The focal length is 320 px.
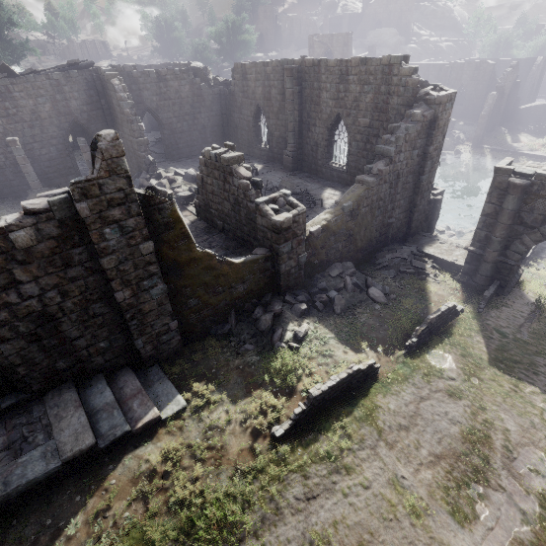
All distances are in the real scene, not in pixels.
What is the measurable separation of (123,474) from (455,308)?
1231 cm

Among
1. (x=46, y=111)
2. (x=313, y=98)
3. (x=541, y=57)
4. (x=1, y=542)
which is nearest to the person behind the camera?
(x=1, y=542)

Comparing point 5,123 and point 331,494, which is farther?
point 5,123

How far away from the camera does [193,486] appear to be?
7.46 m

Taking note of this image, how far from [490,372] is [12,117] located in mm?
29056

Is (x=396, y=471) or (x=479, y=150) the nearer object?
(x=396, y=471)

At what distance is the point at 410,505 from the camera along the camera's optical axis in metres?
6.83

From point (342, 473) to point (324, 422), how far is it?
1.41m

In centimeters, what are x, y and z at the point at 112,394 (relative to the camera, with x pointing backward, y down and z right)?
(-900, 343, -451)

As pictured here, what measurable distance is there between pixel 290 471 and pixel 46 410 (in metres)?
6.56

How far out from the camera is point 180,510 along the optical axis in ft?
23.1

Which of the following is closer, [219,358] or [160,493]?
[160,493]

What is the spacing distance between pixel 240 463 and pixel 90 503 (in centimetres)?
344

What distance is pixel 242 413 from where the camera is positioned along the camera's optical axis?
29.6ft

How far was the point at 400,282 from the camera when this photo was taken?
1504 cm

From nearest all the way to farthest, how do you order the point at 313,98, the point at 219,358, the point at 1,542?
the point at 1,542 < the point at 219,358 < the point at 313,98

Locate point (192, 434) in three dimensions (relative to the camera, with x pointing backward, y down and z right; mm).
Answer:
(-8525, 4368, -2160)

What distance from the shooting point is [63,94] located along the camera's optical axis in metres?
21.8

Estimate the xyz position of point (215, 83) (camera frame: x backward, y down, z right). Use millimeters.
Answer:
(-27875, -16436, -4901)

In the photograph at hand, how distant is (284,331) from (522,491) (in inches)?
296

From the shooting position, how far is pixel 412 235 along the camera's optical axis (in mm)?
18320

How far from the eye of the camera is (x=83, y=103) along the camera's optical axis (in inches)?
891

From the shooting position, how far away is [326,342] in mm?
11262
